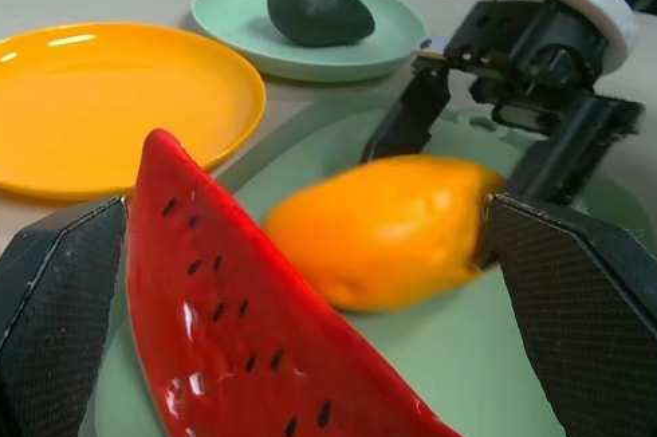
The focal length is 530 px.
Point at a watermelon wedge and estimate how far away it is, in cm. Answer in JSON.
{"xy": [225, 398], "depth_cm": 14.8}
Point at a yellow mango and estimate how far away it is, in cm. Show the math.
Pixel: (384, 237)
Edges: (368, 164), (420, 299)
Size in pixels = sqrt((420 - 368)^2 + (299 - 164)^2) = 145 px
True size: about 5.8 cm
Depth = focal length * true size / size in pixels = 530 * 5.8 / 145 = 21.2 cm
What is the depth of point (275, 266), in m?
0.142
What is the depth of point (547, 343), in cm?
8.1
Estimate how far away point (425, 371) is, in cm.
18.8
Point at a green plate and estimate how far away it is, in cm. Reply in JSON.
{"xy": [228, 10], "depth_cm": 46.1}
